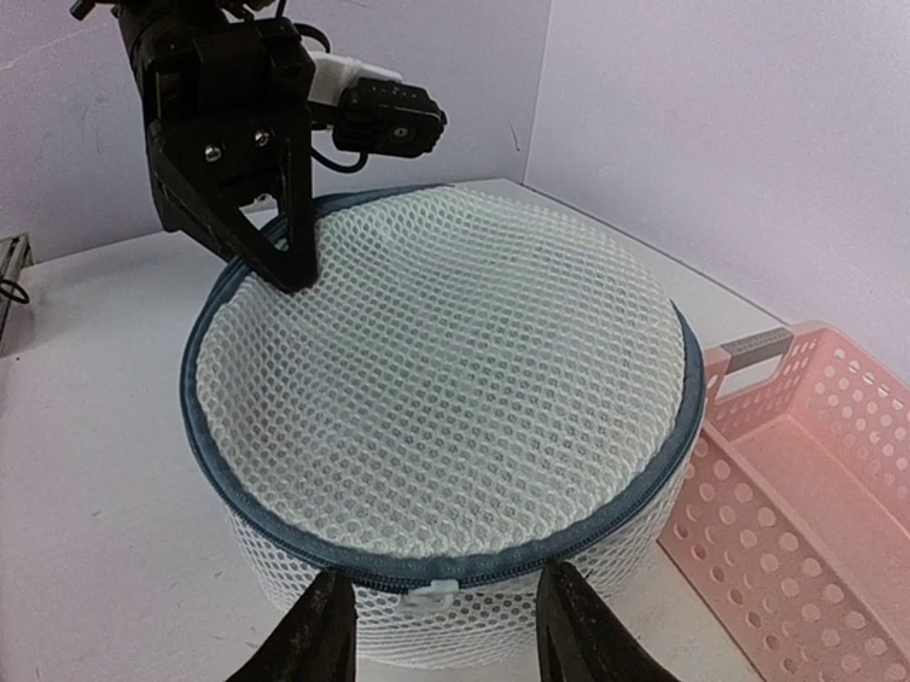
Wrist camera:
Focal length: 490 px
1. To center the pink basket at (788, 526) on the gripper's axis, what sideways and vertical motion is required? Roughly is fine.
right: 13 centimetres / down: 4 centimetres
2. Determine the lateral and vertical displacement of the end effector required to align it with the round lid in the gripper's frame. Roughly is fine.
right: 1 centimetre, then up: 1 centimetre
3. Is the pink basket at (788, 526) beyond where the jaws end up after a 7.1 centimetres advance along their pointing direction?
no
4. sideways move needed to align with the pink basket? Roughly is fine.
right: 13 centimetres
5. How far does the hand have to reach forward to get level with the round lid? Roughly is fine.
7 centimetres
